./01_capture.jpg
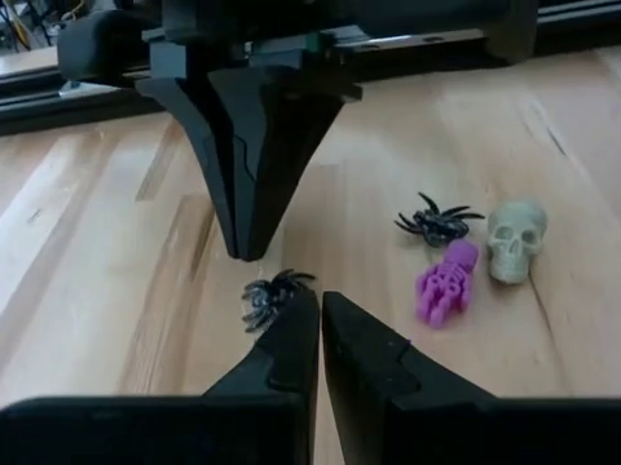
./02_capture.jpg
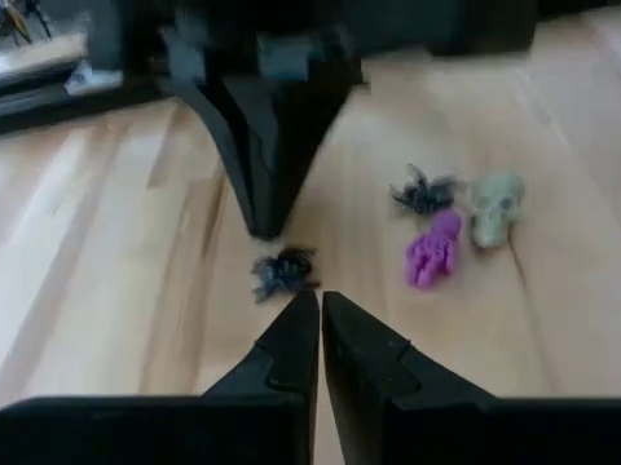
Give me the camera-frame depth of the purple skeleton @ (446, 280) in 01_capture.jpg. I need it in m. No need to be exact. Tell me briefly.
Looks like 0.15 meters.
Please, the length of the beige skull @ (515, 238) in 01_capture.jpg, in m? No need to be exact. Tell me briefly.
Around 0.03 meters long.
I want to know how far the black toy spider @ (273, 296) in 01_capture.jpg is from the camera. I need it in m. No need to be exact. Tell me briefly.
0.16 meters or so.
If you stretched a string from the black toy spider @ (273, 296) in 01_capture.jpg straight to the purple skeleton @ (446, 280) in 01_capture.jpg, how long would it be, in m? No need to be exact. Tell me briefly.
That's roughly 0.06 meters.
